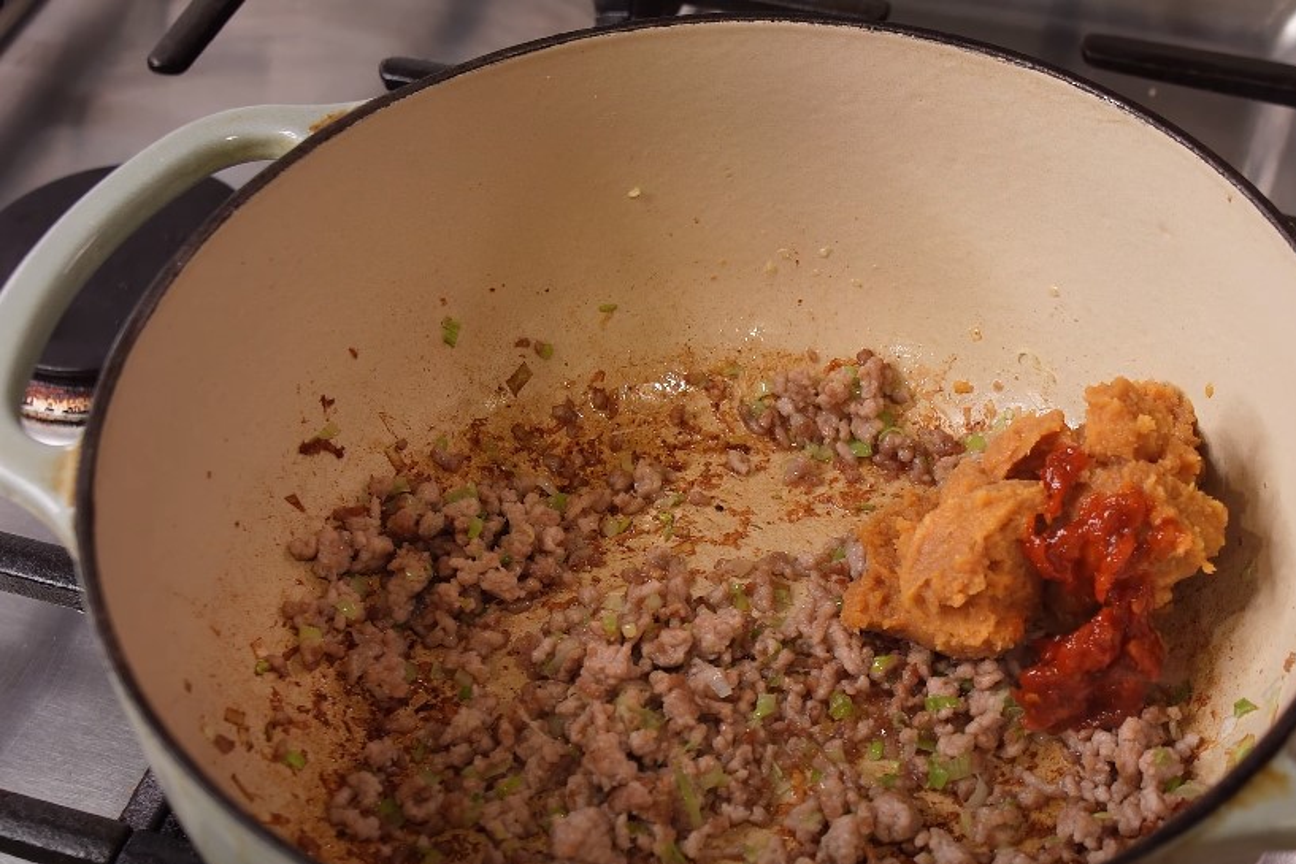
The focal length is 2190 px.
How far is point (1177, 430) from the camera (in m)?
0.502
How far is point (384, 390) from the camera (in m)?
0.542
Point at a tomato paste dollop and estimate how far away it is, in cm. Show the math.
Location: (1101, 582)
Endpoints: (1087, 455), (1090, 725)
Apparent size = sqrt((1090 - 1087)^2 + (725 - 455)^2) = 270 px
True size: about 6.0 cm
Distance = focal length * true size / apparent size = 2190 * 6.0 / 270 = 48.7 cm
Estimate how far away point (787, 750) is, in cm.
50.0
